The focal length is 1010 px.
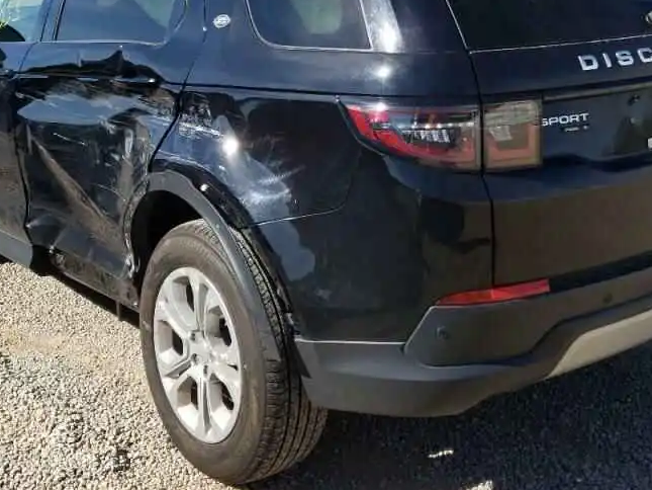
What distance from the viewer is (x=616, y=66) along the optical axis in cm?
278

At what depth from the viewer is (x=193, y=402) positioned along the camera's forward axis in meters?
3.35

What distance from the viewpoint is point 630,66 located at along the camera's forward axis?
9.22 ft

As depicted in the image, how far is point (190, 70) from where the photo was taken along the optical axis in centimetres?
309

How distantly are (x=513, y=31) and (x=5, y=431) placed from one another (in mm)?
2222

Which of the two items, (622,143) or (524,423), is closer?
(622,143)

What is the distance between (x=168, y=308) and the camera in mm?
3304

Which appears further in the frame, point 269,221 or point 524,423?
point 524,423

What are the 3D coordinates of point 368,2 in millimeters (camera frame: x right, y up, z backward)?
(116, 658, -2690)

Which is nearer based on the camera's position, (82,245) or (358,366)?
(358,366)

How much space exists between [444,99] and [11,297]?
2.98 meters

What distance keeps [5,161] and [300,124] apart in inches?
75.5

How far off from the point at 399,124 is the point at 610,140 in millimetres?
629

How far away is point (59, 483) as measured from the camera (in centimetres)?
327

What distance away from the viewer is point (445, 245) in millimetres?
2570

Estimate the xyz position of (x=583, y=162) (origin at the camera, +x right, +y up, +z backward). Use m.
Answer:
(0.70, 0.22, -2.72)

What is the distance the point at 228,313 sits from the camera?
9.80ft

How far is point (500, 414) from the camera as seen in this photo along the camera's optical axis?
369 cm

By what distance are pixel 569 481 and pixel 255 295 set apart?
3.95 feet

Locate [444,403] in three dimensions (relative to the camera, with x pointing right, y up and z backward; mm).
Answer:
(316, -420, -2740)

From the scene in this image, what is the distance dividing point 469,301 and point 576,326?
0.35 metres
